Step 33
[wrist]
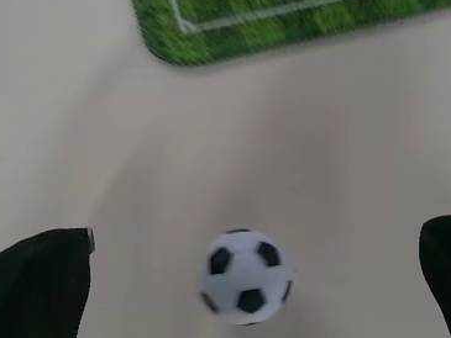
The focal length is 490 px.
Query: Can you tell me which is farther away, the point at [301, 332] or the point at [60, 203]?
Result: the point at [60, 203]
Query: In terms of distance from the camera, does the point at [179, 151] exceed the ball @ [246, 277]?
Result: yes
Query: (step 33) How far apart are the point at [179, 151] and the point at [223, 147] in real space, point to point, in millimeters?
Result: 13 mm
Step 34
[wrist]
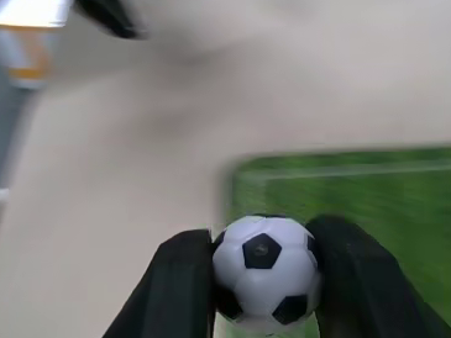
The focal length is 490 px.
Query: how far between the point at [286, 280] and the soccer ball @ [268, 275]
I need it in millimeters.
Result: 3 mm
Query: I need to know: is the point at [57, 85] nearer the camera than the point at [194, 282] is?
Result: no
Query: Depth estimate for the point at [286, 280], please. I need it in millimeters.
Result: 81 mm
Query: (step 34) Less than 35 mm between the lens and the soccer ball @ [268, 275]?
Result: no
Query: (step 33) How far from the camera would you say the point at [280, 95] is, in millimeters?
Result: 162 mm
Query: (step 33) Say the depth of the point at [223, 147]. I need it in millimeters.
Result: 152 mm
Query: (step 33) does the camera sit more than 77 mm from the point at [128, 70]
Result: yes
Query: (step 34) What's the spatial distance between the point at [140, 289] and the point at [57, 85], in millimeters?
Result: 234 mm
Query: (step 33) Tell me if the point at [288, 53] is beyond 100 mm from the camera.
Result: yes
